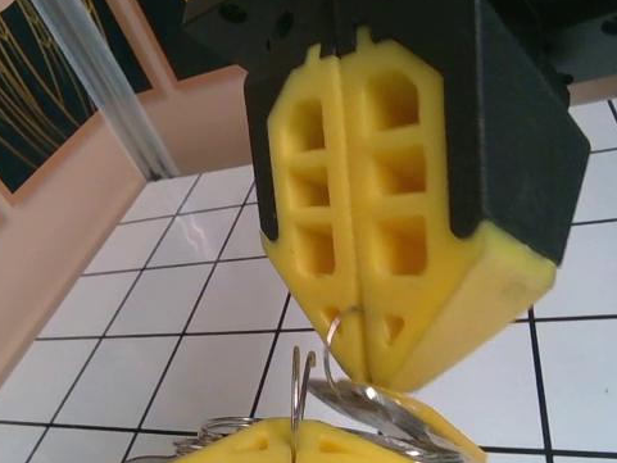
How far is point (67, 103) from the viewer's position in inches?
27.19

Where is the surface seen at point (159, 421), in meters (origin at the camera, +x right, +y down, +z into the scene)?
(-0.121, 0.154, 0.398)

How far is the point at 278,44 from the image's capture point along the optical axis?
0.350ft

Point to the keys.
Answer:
(434, 416)

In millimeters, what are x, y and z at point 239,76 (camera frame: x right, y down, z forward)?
(-96, -213, 707)

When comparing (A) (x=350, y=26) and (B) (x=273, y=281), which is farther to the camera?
(B) (x=273, y=281)

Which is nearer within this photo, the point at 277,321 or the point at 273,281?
the point at 277,321

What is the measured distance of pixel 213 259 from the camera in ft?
1.803

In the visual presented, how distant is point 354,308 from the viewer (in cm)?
9.6

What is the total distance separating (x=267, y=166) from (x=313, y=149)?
0.034ft

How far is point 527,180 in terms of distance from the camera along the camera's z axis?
89mm

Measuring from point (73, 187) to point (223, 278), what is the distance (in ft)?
0.993

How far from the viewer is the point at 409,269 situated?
93 millimetres

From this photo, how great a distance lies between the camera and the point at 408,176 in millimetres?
92

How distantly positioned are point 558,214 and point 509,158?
0.024 meters

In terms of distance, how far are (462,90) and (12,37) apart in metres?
0.703

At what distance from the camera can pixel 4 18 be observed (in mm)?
614

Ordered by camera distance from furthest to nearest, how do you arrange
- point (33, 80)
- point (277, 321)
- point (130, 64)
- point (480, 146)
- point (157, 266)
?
point (130, 64) > point (33, 80) > point (157, 266) > point (277, 321) > point (480, 146)
